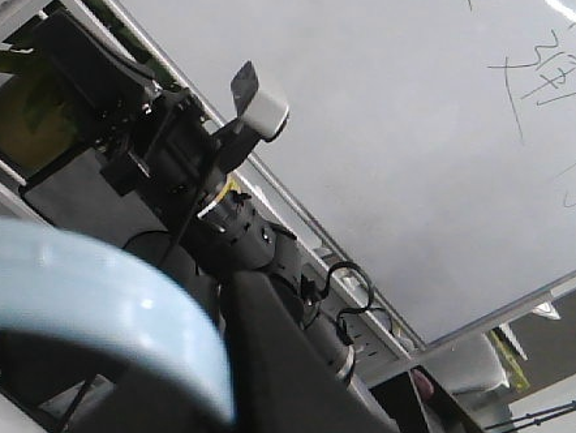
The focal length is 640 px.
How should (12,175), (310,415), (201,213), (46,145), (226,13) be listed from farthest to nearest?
1. (46,145)
2. (12,175)
3. (226,13)
4. (201,213)
5. (310,415)

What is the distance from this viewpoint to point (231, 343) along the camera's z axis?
103 mm

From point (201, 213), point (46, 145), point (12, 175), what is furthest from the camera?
point (46, 145)

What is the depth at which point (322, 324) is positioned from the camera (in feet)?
1.632

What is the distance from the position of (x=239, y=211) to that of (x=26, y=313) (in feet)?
1.250

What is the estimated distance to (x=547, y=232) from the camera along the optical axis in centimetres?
142.4

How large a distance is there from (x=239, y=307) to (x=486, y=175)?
1271 mm

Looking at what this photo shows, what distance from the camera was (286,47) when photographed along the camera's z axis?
107.7cm

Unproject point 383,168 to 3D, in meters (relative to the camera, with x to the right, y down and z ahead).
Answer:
(0.185, -0.093, 1.264)

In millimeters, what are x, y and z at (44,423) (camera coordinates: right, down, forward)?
(-211, 179, 563)

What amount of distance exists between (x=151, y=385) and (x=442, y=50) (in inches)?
44.15

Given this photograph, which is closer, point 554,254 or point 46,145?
point 554,254

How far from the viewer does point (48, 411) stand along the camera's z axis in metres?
0.579

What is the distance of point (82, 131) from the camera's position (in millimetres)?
402

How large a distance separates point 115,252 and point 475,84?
1.179 metres

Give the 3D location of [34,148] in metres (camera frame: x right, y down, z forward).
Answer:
(-0.745, -0.199, 1.825)

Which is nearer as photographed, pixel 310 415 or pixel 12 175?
pixel 310 415

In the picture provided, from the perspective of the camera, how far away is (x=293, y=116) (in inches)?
45.79

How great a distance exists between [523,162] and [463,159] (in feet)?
0.394

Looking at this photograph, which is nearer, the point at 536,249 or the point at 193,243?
the point at 193,243

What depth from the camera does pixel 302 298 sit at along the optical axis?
473 mm

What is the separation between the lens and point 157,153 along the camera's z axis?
40.2 centimetres

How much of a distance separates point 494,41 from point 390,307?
0.648 meters
